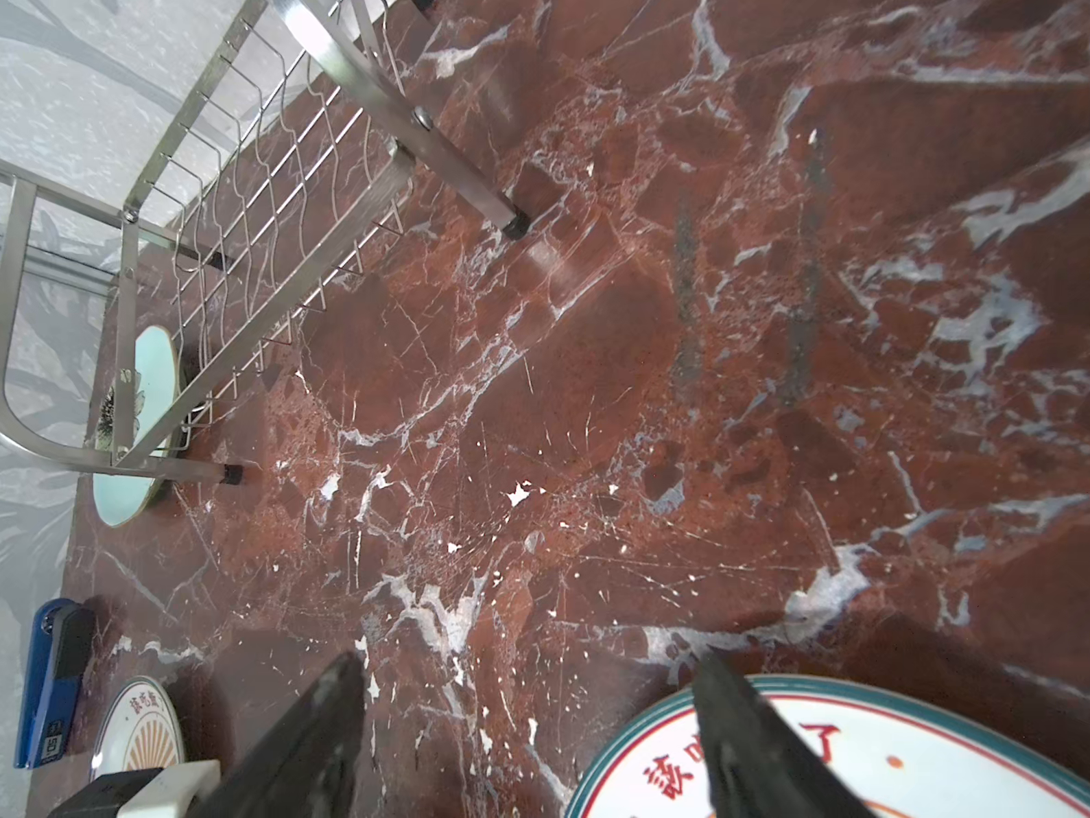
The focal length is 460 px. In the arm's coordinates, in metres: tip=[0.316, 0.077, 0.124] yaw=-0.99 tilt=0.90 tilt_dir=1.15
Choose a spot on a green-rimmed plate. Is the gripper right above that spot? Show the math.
Green-rimmed plate: at (918, 759)
Going straight down, the gripper lands at: (679, 605)
Error right in the image ≈ 0.068 m
Error up in the image ≈ -0.033 m
Image right, in the arm's axes = (cos(yaw), sin(yaw)) = (cos(-0.99), sin(-0.99)) = (0.549, -0.836)
Image up, in the arm's axes = (-sin(yaw), cos(yaw)) = (0.836, 0.549)
Move = error right × image right + error up × image up = 0.068 × (0.549, -0.836) + (-0.033) × (0.836, 0.549) = (0.010, -0.075) m
Goal = tip + move = (0.316, 0.077) + (0.010, -0.075) = (0.326, 0.002) m
Length of the move = √(0.010² + (-0.075)²) = 0.076 m
Lined up (within 0.02 m)? 0.076 ≥ 0.02, so no
